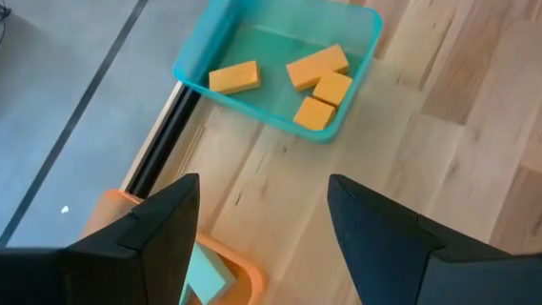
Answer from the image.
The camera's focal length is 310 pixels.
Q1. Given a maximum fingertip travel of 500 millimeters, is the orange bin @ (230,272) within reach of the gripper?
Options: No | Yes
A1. Yes

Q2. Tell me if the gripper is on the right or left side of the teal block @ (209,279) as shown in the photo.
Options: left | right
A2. right

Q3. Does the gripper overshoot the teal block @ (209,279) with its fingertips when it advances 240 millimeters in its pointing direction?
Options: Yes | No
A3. Yes

